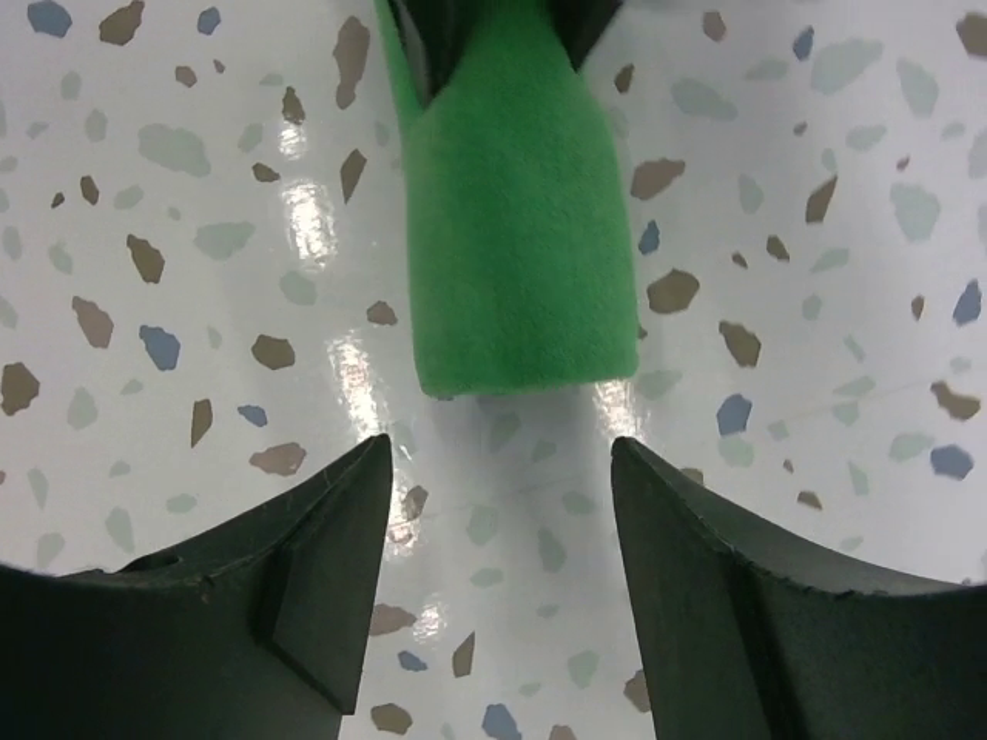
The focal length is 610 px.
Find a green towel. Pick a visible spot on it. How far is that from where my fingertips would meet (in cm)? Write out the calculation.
Where the fingertips would meet: at (500, 452), depth: about 14.9 cm
Green towel: at (517, 232), depth: about 15.2 cm
Forward = object depth - fingertip depth = 15.2 - 14.9 = 0.3 cm
Right of the fingertips: about 0.4 cm
Down from the fingertips: about -5.5 cm
Distance = sqrt(forward^2 + right^2 + down^2) = sqrt(0.3^2 + 0.4^2 + (-5.5)^2) = 5.5 cm
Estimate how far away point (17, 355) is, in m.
0.221
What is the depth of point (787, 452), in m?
0.219
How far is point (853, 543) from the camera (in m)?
0.221
